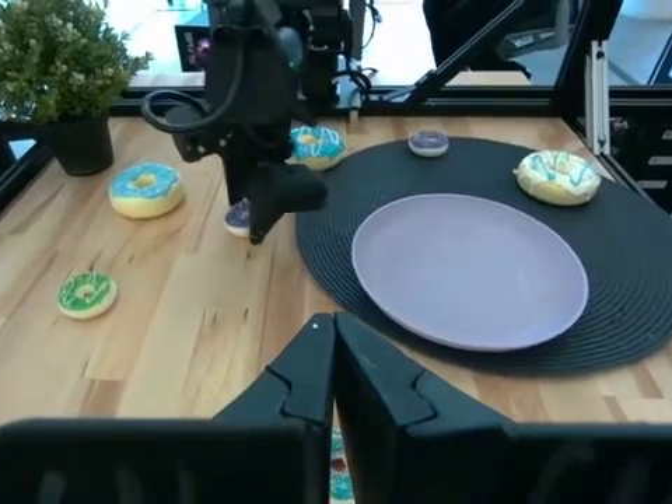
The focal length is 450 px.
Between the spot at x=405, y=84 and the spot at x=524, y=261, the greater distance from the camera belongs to the spot at x=405, y=84.
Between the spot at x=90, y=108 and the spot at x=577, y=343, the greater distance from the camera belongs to the spot at x=90, y=108.
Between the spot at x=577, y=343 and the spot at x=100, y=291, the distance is 40.1cm.
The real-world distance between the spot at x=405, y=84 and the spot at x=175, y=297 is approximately 53.0cm.
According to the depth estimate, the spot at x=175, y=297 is 40.4cm from the camera.
